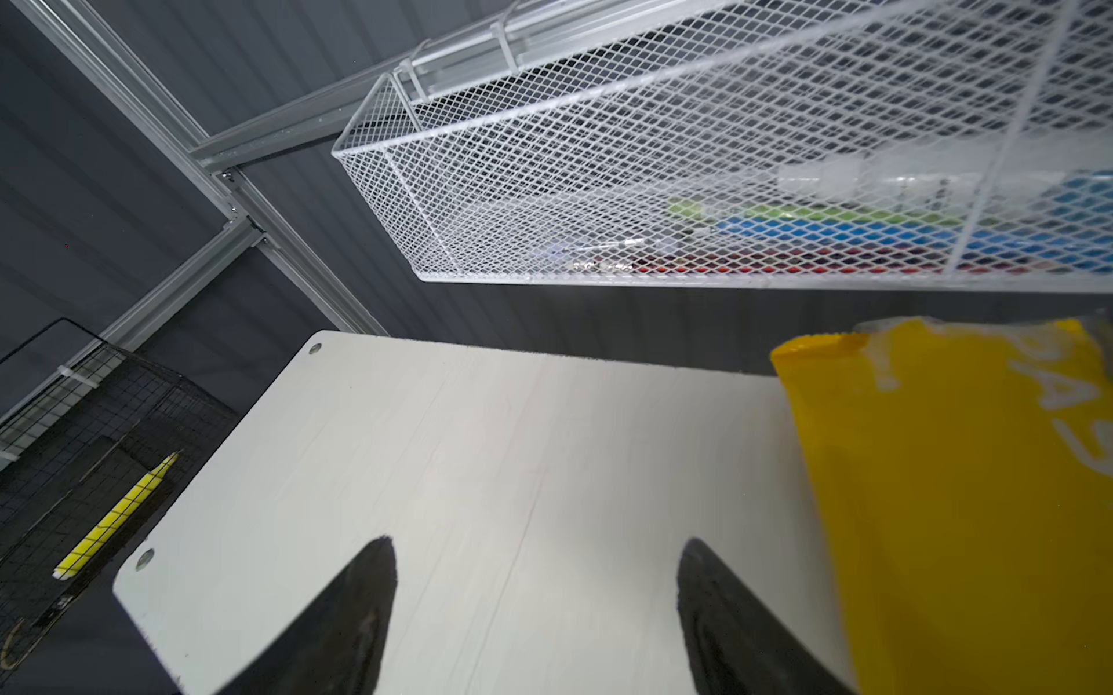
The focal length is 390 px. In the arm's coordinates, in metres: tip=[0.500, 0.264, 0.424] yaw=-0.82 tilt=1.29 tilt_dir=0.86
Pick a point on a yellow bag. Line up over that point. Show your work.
Yellow bag: at (956, 421)
Spot straight below the gripper: (603, 625)
Gap right in the image ≈ 0.111 m
Gap up in the image ≈ 0.029 m
Image right, in the arm's axes = (cos(yaw), sin(yaw)) = (cos(-0.82), sin(-0.82)) = (0.682, -0.731)
Image up, in the arm's axes = (-sin(yaw), cos(yaw)) = (0.731, 0.682)
Move = gap right × image right + gap up × image up = 0.111 × (0.682, -0.731) + 0.029 × (0.731, 0.682) = (0.097, -0.061) m
Target = tip + move = (0.500, 0.264) + (0.097, -0.061) = (0.597, 0.203) m
Distance to move = √(0.097² + (-0.061)²) = 0.115 m
Already lined up (within 0.02 m)? 0.115 ≥ 0.02, so no
